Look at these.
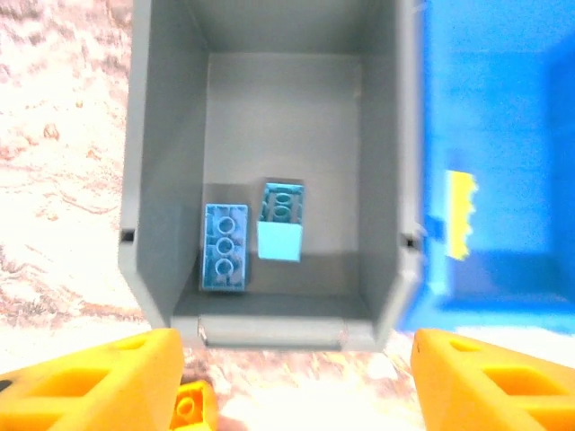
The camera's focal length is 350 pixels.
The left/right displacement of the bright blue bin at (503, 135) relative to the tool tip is 172 mm to the right.
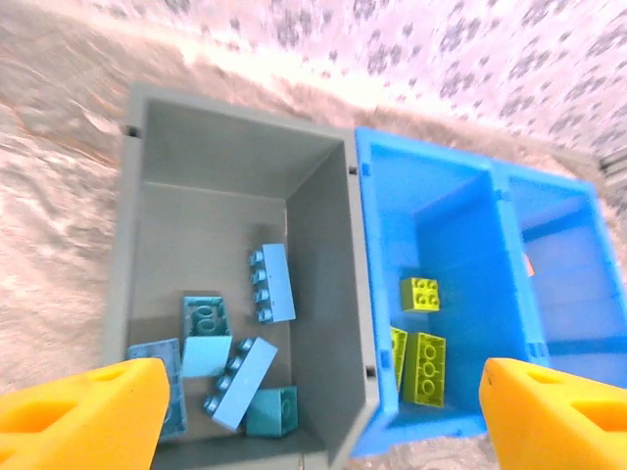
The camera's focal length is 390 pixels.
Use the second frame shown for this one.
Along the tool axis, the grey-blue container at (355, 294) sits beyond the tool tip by 137 mm.
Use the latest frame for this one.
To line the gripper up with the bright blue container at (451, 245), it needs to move 128 mm to the right.
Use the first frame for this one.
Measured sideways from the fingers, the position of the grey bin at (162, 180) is 78 mm to the left.
